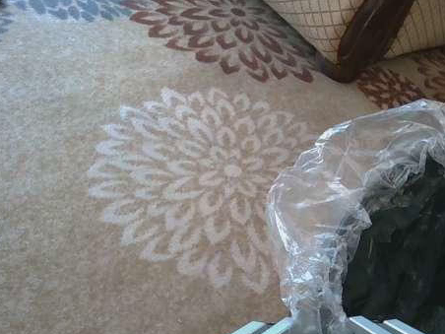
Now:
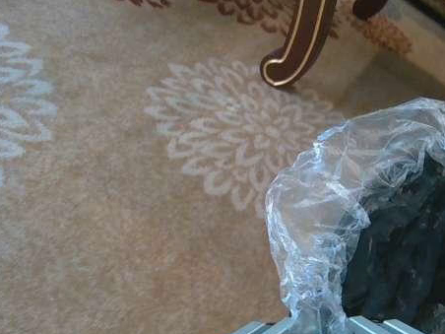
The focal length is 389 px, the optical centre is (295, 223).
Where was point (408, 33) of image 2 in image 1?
out of view
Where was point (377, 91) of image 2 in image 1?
out of view
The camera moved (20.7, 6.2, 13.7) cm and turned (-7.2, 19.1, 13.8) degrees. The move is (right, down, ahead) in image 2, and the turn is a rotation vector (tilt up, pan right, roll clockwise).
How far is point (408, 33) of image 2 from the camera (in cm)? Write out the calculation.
Same point in image 1: out of view, so can't triangulate
Depth ~ 148.9 cm
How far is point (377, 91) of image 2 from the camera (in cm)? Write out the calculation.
Same point in image 1: out of view, so can't triangulate
Depth ~ 106.6 cm
